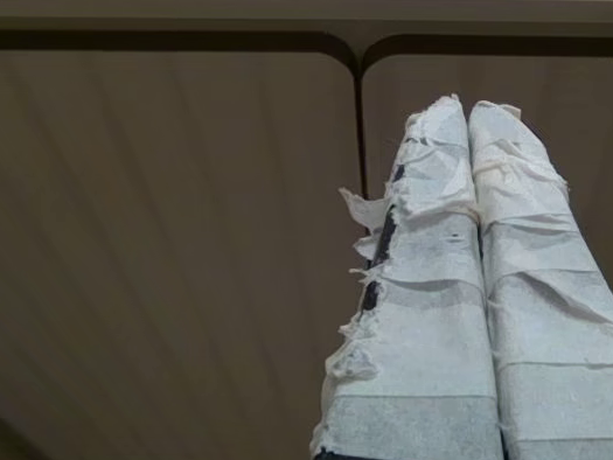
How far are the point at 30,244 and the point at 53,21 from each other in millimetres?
209

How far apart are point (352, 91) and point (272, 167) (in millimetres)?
83

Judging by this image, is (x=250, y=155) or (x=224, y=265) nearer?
(x=250, y=155)

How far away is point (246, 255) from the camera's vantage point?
53.4 cm

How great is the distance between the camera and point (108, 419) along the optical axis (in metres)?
0.84

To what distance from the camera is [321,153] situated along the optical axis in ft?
1.42

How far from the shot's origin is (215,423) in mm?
827

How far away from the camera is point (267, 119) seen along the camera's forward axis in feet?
1.36

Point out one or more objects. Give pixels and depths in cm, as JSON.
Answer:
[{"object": "closed cabinet doors", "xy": [122, 235], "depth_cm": 52.7}]

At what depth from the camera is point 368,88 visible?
38.5 cm

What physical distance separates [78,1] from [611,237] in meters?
0.35

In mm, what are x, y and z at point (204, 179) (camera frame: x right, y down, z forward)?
(-60, -31, 464)

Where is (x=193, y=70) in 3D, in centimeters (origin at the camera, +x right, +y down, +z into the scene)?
(-5.6, -8.1, 38.9)

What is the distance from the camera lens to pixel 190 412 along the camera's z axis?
805mm

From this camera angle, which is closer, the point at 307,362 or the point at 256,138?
the point at 256,138

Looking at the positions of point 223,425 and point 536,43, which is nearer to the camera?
point 536,43

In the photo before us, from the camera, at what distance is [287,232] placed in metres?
0.51

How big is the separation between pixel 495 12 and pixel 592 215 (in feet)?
0.59
